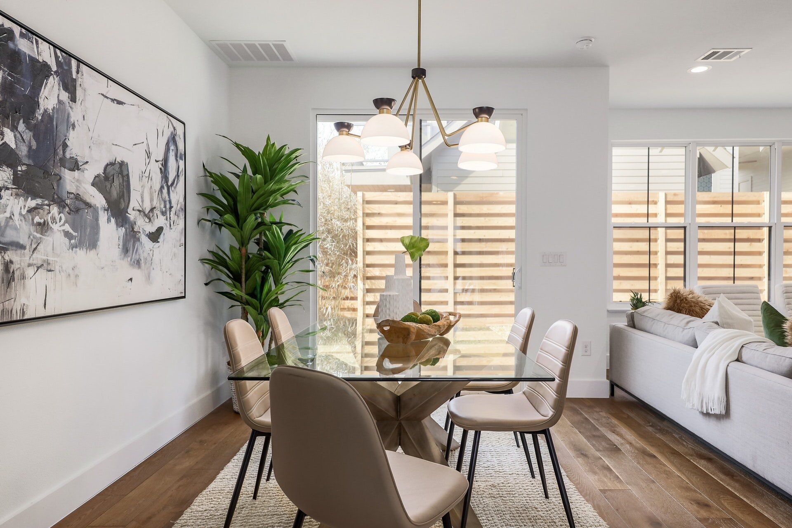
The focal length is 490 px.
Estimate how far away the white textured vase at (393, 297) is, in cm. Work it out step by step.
Endpoints: (393, 274), (393, 319)
Physical size ≈ 20.0 cm
Apparent size = 319 - 274 = 45 px
Depth = focal length · physical size / apparent size = 490 · 20.0 / 45 = 217.8 cm
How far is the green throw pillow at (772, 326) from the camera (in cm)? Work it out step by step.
Endpoints: (762, 301), (787, 345)
Physical size ≈ 29.3 cm
Apparent size = √((787 - 762)² + (345 - 301)²) = 51 px
Depth = focal length · physical size / apparent size = 490 · 29.3 / 51 = 281.5 cm
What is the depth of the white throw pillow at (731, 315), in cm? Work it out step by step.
Endpoints: (714, 301), (753, 332)
Physical size ≈ 32.9 cm
Apparent size = √((753 - 714)² + (332 - 301)²) = 50 px
Depth = focal length · physical size / apparent size = 490 · 32.9 / 50 = 322.4 cm
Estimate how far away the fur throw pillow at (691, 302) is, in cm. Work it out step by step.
Endpoints: (666, 296), (711, 307)
Physical size ≈ 35.0 cm
Apparent size = √((711 - 666)² + (307 - 296)²) = 46 px
Depth = focal length · physical size / apparent size = 490 · 35.0 / 46 = 372.8 cm
